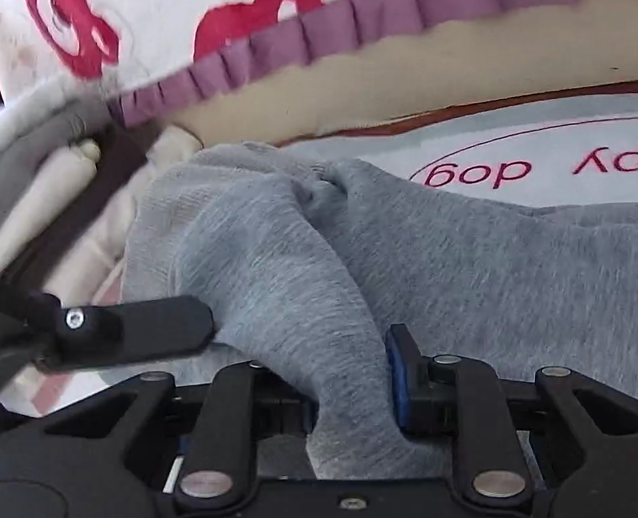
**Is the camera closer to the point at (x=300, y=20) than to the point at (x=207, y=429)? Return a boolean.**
False

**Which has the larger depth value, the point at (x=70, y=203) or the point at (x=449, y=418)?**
The point at (x=70, y=203)

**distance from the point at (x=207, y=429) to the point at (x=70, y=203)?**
21.0in

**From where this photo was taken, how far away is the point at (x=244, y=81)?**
18.9in

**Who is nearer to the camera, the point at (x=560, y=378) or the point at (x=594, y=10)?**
The point at (x=560, y=378)

